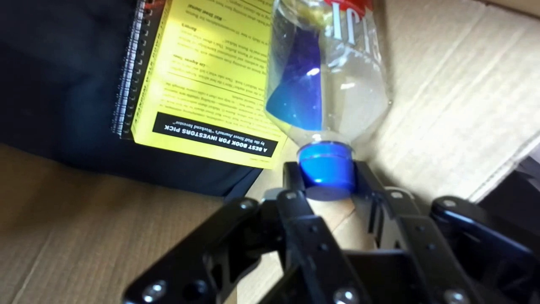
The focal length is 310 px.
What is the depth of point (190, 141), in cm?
29.7
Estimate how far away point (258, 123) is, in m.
0.307
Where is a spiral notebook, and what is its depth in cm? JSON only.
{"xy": [190, 106], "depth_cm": 28.0}
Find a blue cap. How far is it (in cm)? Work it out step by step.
Location: (325, 157)
Edges: (323, 142), (331, 199)
Apparent size = √((331 − 323)² + (199 − 142)²) = 58 px
Actual size ≈ 3.0 cm
Depth = focal length × actual size ÷ apparent size = 310 × 3.0 ÷ 58 = 16.0 cm
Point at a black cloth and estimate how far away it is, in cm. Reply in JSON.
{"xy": [62, 35], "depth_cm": 25.8}
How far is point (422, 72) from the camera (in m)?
0.164
